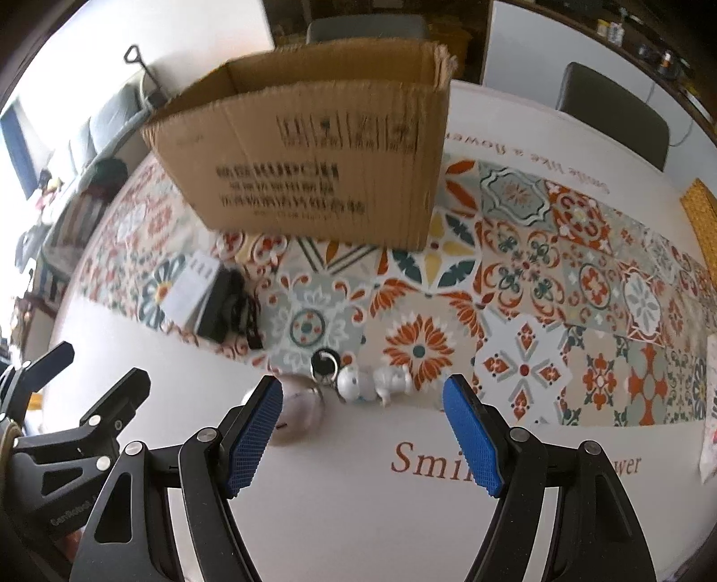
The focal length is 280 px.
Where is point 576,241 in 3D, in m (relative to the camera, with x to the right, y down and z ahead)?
(0.240, -0.075, 0.235)

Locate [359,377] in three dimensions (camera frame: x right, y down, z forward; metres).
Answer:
(-0.002, 0.045, 0.177)

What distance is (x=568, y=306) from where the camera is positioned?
0.686ft

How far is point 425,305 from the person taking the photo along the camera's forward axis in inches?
8.74

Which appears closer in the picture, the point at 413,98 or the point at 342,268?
the point at 413,98

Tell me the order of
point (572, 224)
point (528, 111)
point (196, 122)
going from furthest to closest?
point (528, 111) → point (572, 224) → point (196, 122)

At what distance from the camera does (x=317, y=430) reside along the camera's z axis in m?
0.19

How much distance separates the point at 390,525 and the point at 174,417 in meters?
0.21

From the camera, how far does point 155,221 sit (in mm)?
303

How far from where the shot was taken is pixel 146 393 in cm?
10.9

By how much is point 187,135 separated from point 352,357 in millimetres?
214

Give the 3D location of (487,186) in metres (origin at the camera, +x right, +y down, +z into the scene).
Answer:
(0.141, -0.139, 0.269)

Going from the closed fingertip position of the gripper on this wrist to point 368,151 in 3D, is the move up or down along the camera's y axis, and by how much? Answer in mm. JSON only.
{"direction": "up", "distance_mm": 128}

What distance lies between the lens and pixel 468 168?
0.28 meters

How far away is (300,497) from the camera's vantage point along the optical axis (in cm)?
17.2

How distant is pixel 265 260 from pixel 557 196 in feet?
1.14

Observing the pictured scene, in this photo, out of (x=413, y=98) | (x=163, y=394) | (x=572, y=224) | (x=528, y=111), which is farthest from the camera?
(x=528, y=111)

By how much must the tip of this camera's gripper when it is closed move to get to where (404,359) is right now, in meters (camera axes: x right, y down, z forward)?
(0.031, 0.003, 0.078)

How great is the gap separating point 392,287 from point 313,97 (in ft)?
0.52

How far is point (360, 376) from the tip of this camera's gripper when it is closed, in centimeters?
5.0

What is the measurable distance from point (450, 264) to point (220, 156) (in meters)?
0.21

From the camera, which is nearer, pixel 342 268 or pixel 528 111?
pixel 342 268

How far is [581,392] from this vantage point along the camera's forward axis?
0.18 m

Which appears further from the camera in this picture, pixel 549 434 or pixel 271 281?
pixel 271 281

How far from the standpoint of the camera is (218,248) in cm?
26.5

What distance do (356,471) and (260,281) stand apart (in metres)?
0.18

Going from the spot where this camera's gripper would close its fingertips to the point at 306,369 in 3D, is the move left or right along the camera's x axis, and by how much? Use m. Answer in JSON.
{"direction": "left", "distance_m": 0.045}
